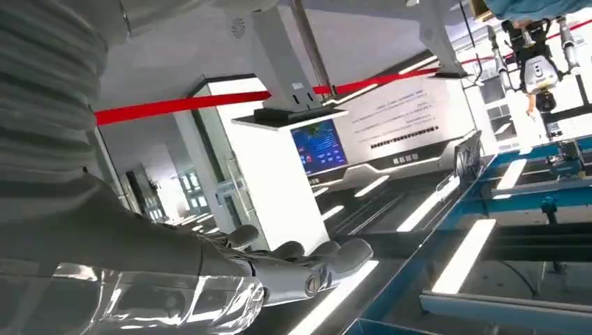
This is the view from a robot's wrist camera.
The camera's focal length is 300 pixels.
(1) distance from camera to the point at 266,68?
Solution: About 136 cm
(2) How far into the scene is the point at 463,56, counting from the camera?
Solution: About 447 cm
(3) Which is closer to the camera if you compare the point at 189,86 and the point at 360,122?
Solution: The point at 189,86
